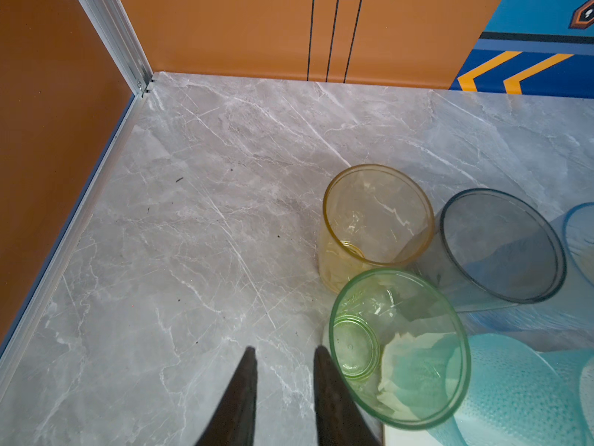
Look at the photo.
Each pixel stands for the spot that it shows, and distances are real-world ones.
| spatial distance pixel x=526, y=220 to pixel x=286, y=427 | 271 mm |
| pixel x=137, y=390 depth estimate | 255 mm |
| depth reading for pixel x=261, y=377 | 264 mm |
